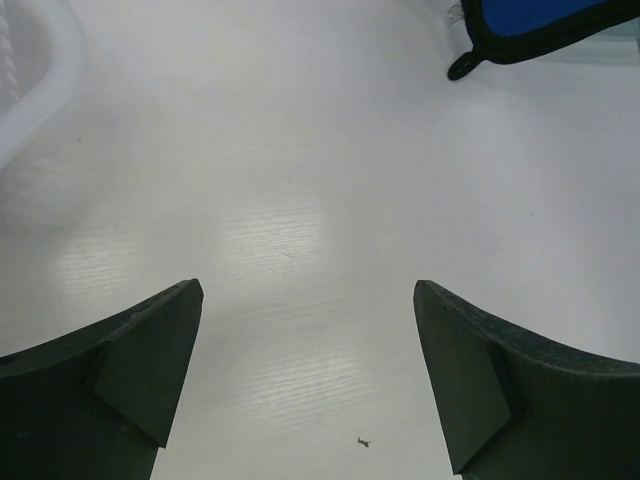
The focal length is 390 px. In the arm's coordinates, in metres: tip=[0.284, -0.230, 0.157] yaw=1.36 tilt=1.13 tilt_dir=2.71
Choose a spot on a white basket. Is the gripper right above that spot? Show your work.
White basket: pixel (43, 45)
Going straight down, the gripper lands at: (231, 303)
Offset right in the image ≈ -0.104 m
Offset up in the image ≈ 0.104 m
Image right, in the arm's axes = (cos(yaw), sin(yaw)) = (cos(1.36), sin(1.36)) = (0.209, 0.978)
Image up, in the arm's axes = (-sin(yaw), cos(yaw)) = (-0.978, 0.209)
Move = offset right × image right + offset up × image up = -0.104 × (0.209, 0.978) + 0.104 × (-0.978, 0.209) = (-0.123, -0.080) m
Target = tip + move = (0.284, -0.230) + (-0.123, -0.080) = (0.161, -0.310) m
Distance to move = √((-0.123)² + (-0.080)²) = 0.147 m
Lined up (within 0.02 m)? 0.147 ≥ 0.02, so no
